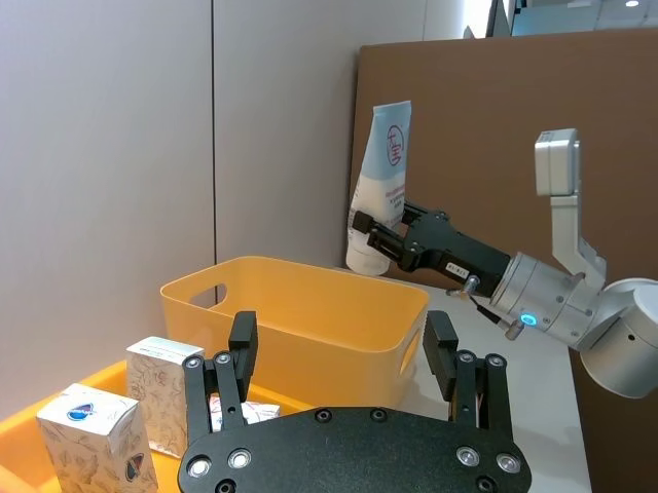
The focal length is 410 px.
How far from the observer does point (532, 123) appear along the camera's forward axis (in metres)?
0.732

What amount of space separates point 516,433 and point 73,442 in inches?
17.25

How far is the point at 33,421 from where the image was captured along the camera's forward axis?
0.328 meters

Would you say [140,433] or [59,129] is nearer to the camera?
[140,433]

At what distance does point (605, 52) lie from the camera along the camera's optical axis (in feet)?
2.150

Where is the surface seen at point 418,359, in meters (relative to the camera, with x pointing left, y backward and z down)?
(-0.132, -0.587, 0.162)

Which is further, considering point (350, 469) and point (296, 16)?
point (296, 16)

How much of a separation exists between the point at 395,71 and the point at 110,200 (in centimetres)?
63.3

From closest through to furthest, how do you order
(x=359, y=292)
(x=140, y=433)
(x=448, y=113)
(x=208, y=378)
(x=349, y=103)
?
(x=208, y=378) < (x=140, y=433) < (x=359, y=292) < (x=448, y=113) < (x=349, y=103)

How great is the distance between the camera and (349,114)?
0.900m

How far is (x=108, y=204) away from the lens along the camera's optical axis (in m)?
0.434

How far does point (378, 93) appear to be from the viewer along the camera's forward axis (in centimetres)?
86.4

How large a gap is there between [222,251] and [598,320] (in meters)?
0.483

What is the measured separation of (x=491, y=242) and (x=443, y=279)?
0.137 meters

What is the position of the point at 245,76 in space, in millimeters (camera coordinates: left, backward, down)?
(121, -590, -252)

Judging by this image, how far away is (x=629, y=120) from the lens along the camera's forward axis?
65.9cm

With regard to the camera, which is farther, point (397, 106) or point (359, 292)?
point (359, 292)

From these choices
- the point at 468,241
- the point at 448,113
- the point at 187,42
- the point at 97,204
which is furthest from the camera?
the point at 448,113

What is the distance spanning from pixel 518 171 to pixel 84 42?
2.315ft

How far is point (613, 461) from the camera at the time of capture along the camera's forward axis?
0.765 metres

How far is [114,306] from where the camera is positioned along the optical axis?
18.25 inches

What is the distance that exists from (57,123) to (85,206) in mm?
83

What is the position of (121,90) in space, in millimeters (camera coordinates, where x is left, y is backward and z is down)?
(219, -426, -168)
